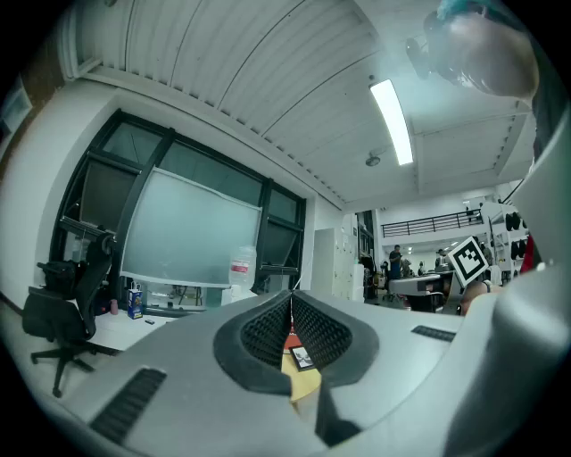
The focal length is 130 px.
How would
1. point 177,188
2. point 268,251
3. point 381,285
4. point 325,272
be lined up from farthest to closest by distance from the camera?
point 381,285, point 268,251, point 325,272, point 177,188

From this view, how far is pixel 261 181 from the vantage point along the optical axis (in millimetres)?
2273

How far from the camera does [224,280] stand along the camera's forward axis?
1.630 metres

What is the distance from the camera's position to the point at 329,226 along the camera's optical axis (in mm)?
2887

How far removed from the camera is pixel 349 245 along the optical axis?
8.057 feet

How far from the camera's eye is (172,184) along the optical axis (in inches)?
51.14

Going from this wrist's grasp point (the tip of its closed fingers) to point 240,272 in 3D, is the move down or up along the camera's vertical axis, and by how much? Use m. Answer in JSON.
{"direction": "down", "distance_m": 0.383}

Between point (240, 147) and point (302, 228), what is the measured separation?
1782mm

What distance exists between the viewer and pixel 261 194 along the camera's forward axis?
2277 millimetres

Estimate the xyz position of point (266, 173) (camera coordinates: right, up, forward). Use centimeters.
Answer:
(-35.1, 89.6, 215.7)

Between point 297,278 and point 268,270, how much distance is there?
67.8 cm

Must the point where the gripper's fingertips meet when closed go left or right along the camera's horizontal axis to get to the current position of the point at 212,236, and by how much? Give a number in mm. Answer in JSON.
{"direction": "left", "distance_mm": 964}

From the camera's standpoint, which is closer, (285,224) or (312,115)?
(312,115)

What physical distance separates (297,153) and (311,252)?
5.557ft

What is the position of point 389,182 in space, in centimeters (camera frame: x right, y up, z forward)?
(209.4, 91.6, 231.4)

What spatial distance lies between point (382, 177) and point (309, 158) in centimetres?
148.8

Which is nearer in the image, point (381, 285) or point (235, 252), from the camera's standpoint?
point (235, 252)

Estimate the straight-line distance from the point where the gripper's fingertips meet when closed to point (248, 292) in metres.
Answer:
1.301

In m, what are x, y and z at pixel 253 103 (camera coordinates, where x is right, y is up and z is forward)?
(-0.397, 1.473, 1.243)

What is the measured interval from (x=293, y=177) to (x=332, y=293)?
6.590 feet

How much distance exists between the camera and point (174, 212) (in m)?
1.303

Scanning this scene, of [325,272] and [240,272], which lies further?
[325,272]

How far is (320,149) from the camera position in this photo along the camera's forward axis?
6.172 ft

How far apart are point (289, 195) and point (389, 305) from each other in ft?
12.119

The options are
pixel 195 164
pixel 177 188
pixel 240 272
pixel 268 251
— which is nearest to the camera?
pixel 240 272

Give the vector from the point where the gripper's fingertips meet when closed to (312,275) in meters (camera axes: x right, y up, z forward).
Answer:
(0.426, -0.775, 2.106)

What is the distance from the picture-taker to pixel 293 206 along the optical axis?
9.312 feet
